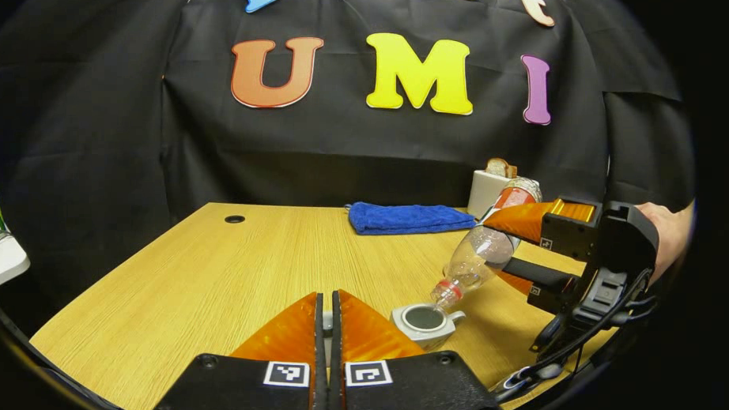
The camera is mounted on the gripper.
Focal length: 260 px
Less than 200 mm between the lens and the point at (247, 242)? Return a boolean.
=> false
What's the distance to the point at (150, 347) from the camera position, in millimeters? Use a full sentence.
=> The point at (150, 347) lies at roughly 150 mm from the camera.
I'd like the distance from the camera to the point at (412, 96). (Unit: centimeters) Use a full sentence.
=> The range from the camera to the point at (412, 96) is 71.3 cm.
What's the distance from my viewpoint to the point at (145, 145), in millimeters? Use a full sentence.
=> The point at (145, 145) sits 566 mm from the camera.
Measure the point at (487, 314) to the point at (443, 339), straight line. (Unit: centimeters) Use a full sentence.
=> The straight-line distance between the point at (487, 314) and the point at (443, 339) is 13.8 cm.
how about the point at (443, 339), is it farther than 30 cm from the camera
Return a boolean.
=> false
